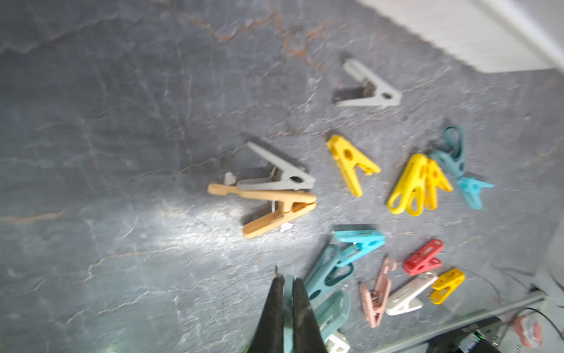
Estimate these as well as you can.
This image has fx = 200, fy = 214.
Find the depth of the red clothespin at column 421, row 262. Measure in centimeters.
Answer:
22.6 cm
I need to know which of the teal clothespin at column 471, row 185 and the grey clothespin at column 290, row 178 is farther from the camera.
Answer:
The teal clothespin
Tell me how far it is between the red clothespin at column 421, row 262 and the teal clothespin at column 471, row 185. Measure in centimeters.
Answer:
10.0 cm
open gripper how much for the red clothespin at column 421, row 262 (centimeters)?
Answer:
2.8 cm
